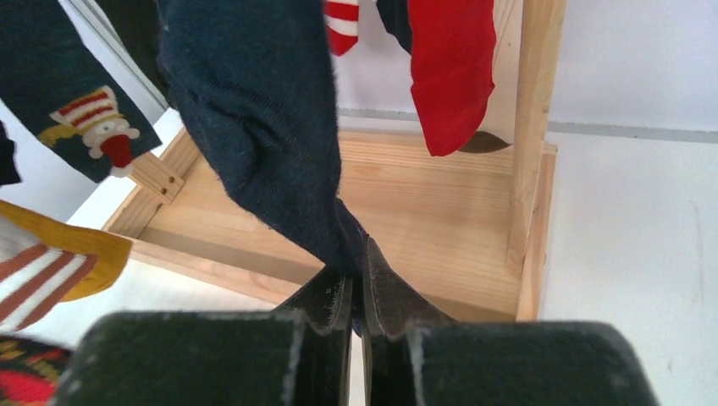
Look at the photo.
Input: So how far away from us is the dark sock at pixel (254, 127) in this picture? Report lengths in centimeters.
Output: 8.7 cm
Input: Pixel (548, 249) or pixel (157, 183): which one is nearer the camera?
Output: Pixel (548, 249)
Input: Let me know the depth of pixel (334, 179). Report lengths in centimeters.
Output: 9.8 cm
